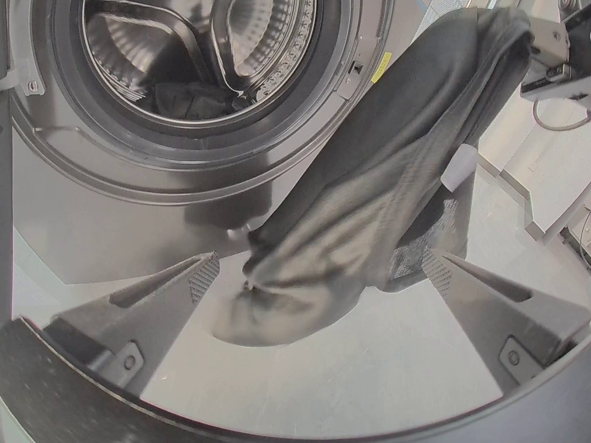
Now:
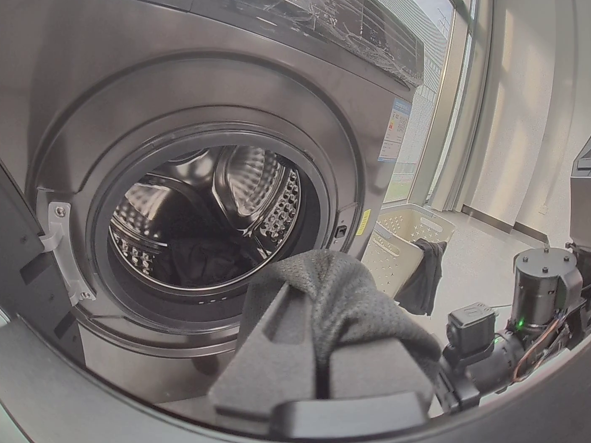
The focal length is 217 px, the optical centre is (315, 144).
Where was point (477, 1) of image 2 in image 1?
out of view
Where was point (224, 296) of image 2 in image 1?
[208, 133]
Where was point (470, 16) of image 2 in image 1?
out of view
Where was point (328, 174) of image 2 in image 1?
out of view
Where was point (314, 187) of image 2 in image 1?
out of view
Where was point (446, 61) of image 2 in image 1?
out of view
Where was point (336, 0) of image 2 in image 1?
out of view
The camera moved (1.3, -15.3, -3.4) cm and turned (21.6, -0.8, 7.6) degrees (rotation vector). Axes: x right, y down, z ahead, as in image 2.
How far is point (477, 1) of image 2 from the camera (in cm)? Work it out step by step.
Same point in image 1: out of view, so can't triangulate
Estimated depth ≈ 165.6 cm
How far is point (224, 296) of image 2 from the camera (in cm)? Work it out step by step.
Same point in image 1: (208, 133)
Lens distortion: too large to triangulate
Estimated depth ≈ 32.4 cm
